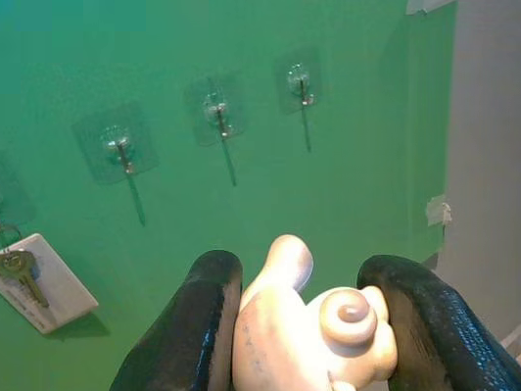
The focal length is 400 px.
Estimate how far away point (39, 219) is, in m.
0.292
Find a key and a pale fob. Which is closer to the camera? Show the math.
Key: at (13, 265), depth ≈ 28.4 cm
Pale fob: at (296, 360), depth ≈ 7.1 cm
Comparison: 7.1 < 28.4
Answer: pale fob
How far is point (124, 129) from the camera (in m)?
0.306
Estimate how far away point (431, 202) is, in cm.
57.2
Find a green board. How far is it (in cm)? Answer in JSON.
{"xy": [43, 64], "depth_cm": 26.4}
